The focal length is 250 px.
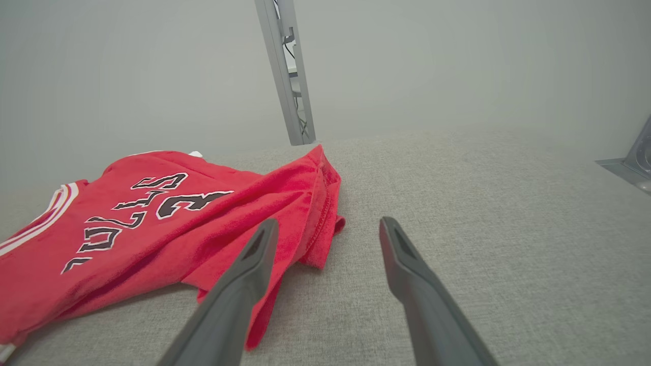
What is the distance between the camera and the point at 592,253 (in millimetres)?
157

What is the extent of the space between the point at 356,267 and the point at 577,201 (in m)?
0.194

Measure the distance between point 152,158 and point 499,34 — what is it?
2.237 ft

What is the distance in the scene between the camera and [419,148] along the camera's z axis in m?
0.310

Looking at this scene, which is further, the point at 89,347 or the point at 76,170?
the point at 76,170

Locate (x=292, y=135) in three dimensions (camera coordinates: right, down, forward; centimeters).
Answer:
(-8.4, -17.5, 65.0)

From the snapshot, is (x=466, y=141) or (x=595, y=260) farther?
(x=466, y=141)

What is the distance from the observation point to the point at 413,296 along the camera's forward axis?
71 mm

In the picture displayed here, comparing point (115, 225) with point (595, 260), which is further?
point (115, 225)

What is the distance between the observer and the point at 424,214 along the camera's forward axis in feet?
0.682

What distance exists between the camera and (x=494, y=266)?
16.1 centimetres

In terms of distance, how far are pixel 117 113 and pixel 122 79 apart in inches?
3.49

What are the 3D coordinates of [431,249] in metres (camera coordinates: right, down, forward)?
(0.076, 0.033, 0.178)

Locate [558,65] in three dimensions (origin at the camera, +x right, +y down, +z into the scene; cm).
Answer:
(52.6, -30.9, 53.5)

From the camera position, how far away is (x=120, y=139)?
24.70 inches

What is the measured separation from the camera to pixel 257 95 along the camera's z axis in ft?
1.922

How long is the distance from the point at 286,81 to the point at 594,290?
23.74 inches

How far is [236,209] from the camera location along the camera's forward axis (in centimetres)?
20.1

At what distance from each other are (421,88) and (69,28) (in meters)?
0.765

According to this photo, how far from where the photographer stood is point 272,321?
0.148 meters

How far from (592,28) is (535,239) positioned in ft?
2.149

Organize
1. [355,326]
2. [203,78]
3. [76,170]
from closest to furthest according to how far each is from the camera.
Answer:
[355,326] < [203,78] < [76,170]

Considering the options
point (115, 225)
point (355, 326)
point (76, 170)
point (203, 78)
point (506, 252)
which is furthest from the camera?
point (76, 170)
